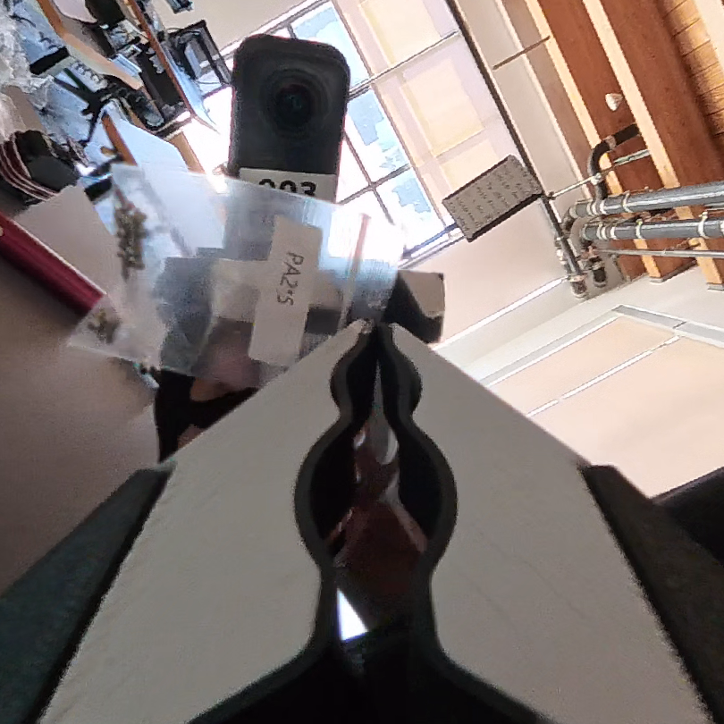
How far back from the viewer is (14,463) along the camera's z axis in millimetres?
326

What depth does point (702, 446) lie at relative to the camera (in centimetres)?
308.2

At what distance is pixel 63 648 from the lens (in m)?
0.071

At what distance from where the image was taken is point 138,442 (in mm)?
450

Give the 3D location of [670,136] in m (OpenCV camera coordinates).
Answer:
(1.929, -1.377, 4.472)

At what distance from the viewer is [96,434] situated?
410 mm

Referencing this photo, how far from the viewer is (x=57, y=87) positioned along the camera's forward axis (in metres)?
4.287

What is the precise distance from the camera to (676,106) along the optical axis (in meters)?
4.455

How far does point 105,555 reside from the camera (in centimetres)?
8.2

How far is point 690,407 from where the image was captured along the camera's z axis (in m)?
3.457
